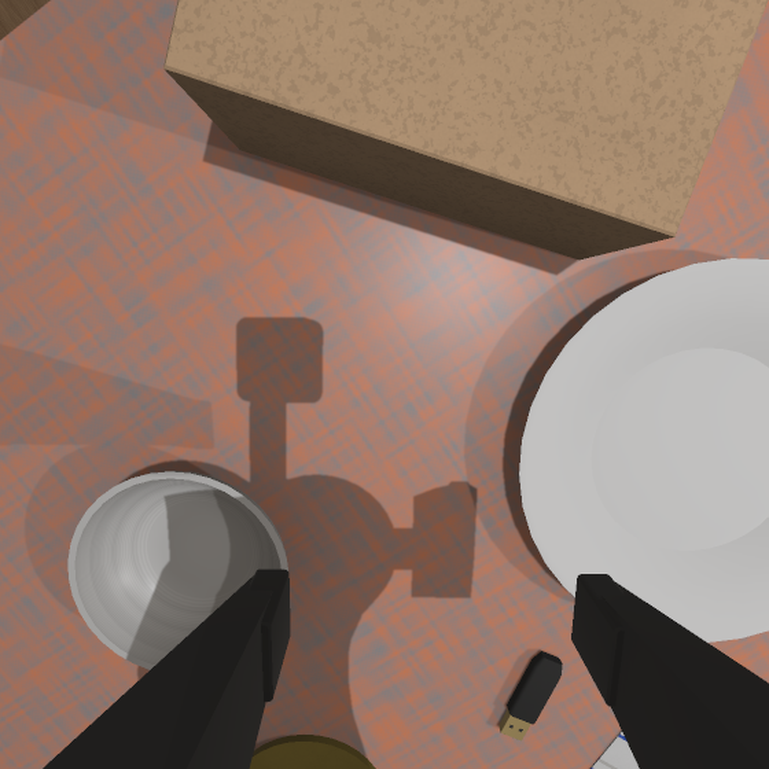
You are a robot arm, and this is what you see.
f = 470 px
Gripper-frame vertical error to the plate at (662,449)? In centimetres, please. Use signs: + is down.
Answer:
-0.7
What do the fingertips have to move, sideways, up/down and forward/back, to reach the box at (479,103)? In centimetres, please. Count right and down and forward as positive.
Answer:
(1.5, -12.9, 3.7)
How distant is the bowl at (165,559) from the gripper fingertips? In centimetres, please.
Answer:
16.3
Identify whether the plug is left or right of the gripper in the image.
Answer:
right
